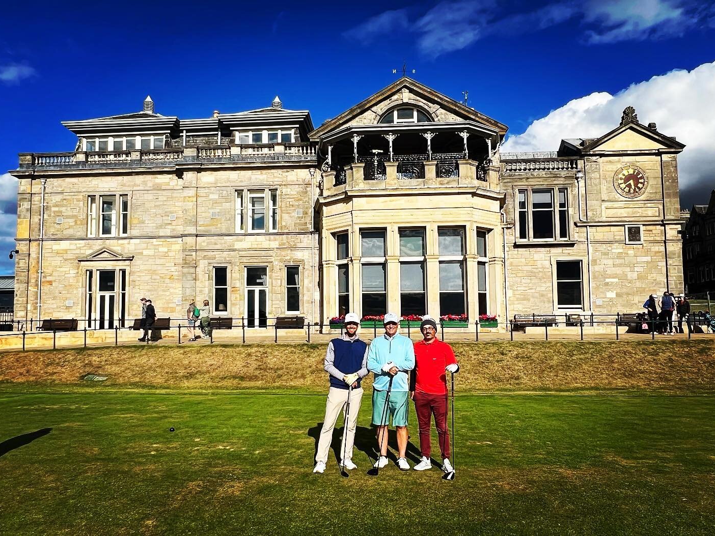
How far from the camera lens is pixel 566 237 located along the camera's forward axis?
28.0m

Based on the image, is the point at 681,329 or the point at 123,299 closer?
the point at 681,329

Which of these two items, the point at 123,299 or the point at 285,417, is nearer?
the point at 285,417

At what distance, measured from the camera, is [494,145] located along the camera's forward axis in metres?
26.2

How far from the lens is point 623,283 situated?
89.1ft

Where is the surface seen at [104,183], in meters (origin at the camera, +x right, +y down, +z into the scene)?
(-14.10, -4.70, 29.07)

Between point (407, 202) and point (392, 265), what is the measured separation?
2838 millimetres

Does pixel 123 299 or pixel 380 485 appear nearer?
pixel 380 485

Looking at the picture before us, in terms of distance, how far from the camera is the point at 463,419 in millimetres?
10315

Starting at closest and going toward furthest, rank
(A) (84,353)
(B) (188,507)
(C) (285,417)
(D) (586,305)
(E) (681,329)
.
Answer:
(B) (188,507), (C) (285,417), (A) (84,353), (E) (681,329), (D) (586,305)

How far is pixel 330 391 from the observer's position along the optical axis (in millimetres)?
7139

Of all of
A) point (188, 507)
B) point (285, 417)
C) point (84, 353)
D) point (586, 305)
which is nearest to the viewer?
point (188, 507)

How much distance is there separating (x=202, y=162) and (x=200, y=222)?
3.27 m

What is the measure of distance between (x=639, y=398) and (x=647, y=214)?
17453mm

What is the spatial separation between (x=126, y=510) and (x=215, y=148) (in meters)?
25.5

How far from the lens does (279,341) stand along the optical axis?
66.6ft

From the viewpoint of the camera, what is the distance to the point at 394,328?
716 cm

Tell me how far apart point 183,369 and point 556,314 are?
18481 millimetres

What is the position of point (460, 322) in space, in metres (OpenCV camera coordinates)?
(4.35, 2.30, 22.12)

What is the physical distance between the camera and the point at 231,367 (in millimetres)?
17246

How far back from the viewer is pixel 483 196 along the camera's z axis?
23262mm

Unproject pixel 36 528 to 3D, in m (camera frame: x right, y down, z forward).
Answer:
(-3.13, 2.54, 5.09)

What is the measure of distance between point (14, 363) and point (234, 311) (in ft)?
36.2
